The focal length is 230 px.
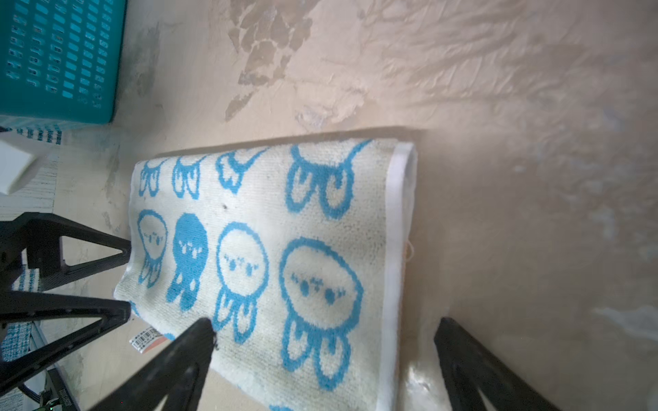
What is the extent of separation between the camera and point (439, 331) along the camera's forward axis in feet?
0.309

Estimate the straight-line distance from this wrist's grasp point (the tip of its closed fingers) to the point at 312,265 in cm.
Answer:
3.3

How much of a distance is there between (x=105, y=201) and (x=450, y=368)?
428 mm

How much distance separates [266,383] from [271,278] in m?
0.052

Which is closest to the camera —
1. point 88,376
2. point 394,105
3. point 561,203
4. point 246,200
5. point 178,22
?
point 561,203

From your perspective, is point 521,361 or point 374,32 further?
point 374,32

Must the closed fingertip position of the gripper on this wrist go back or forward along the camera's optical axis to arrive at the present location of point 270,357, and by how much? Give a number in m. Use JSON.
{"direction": "forward", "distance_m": 0.036}

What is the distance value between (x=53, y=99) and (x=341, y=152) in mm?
367

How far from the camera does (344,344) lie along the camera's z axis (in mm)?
109

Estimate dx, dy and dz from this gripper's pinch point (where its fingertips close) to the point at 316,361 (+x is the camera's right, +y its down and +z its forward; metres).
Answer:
(-0.003, 0.024, 0.022)

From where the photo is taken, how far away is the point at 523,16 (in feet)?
0.297

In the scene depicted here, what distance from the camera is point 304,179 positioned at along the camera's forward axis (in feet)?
0.399

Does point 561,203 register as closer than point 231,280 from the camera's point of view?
Yes

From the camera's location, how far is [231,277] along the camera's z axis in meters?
0.154

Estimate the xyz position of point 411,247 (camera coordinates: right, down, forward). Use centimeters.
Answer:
(4.0, 2.0, 10.7)

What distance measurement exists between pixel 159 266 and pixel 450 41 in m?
0.254

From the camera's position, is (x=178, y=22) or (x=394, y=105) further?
(x=178, y=22)

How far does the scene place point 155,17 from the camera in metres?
0.270

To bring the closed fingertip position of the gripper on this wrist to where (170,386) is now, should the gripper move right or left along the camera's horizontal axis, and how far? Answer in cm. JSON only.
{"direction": "left", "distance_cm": 4.6}

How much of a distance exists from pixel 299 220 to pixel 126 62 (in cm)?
36.2

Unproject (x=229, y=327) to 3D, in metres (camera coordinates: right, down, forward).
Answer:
(-0.061, 0.075, 0.149)

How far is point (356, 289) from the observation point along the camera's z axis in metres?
0.107

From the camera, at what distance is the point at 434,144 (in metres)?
0.104

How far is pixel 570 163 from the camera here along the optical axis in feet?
0.266

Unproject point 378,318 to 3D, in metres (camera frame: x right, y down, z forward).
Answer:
(0.023, 0.048, 0.102)

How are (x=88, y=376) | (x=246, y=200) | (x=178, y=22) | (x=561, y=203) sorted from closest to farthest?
1. (x=561, y=203)
2. (x=246, y=200)
3. (x=178, y=22)
4. (x=88, y=376)

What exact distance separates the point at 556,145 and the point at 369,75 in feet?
0.276
